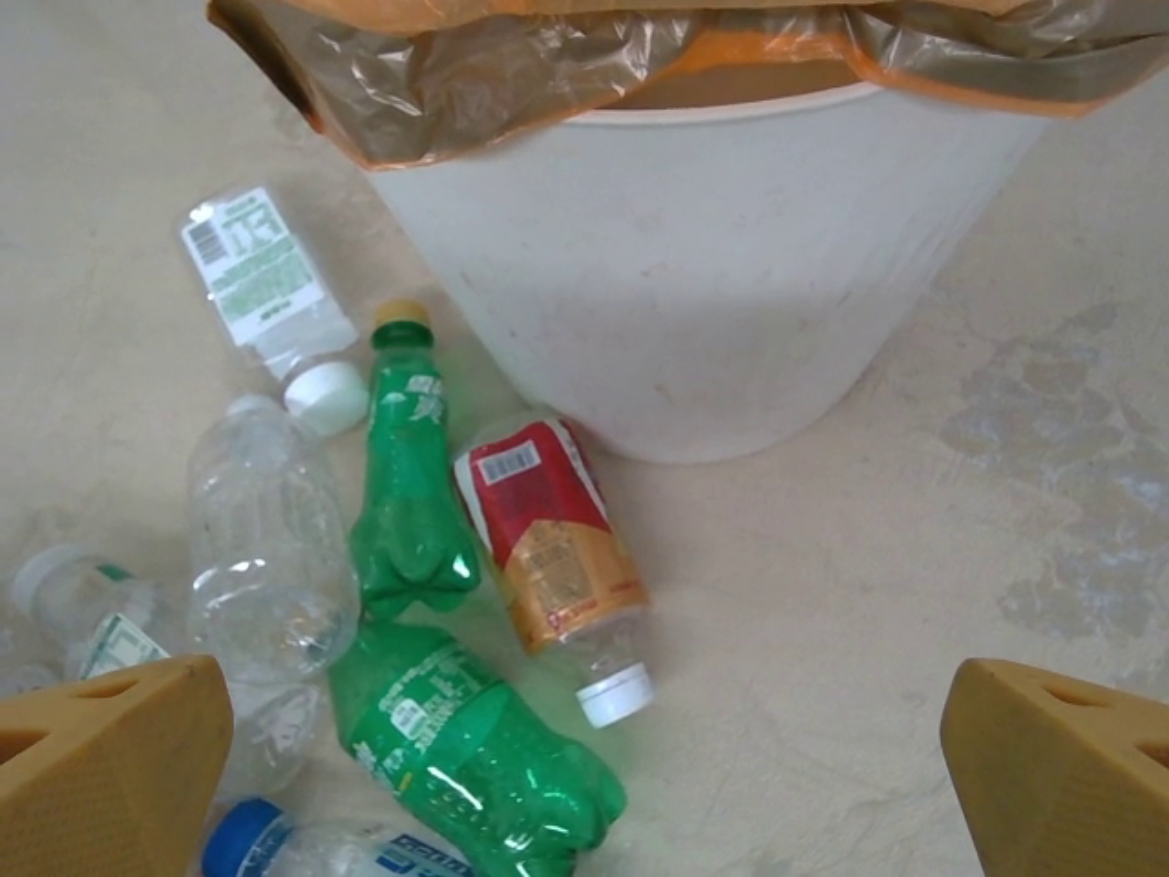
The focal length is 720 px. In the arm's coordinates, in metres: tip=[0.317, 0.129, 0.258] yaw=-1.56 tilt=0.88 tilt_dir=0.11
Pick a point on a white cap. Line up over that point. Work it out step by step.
White cap: pixel (618, 695)
Going straight down, the gripper lands at: (653, 726)
Gap right in the image ≈ -0.012 m
Gap up in the image ≈ 0.011 m
Image right, in the arm's axes = (cos(yaw), sin(yaw)) = (cos(-1.56), sin(-1.56)) = (0.011, -1.000)
Image up, in the arm's axes = (-sin(yaw), cos(yaw)) = (1.000, 0.011)
Move = gap right × image right + gap up × image up = -0.012 × (0.011, -1.000) + 0.011 × (1.000, 0.011) = (0.011, 0.012) m
New position = tip + move = (0.317, 0.129) + (0.011, 0.012) = (0.328, 0.141) m
Length of the move = √(0.011² + 0.012²) = 0.016 m
Lined up before the move (within 0.02 m)? 0.016 < 0.02, so yes
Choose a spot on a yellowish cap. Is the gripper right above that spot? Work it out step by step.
Yellowish cap: pixel (404, 309)
Going straight down, the gripper lands at: (653, 726)
Gap right in the image ≈ -0.119 m
Gap up in the image ≈ 0.198 m
Image right, in the arm's axes = (cos(yaw), sin(yaw)) = (cos(-1.56), sin(-1.56)) = (0.011, -1.000)
Image up, in the arm's axes = (-sin(yaw), cos(yaw)) = (1.000, 0.011)
Move = gap right × image right + gap up × image up = -0.119 × (0.011, -1.000) + 0.198 × (1.000, 0.011) = (0.197, 0.121) m
New position = tip + move = (0.317, 0.129) + (0.197, 0.121) = (0.514, 0.250) m
Length of the move = √(0.197² + 0.121²) = 0.231 m
Lined up (within 0.02 m)? 0.231 ≥ 0.02, so no
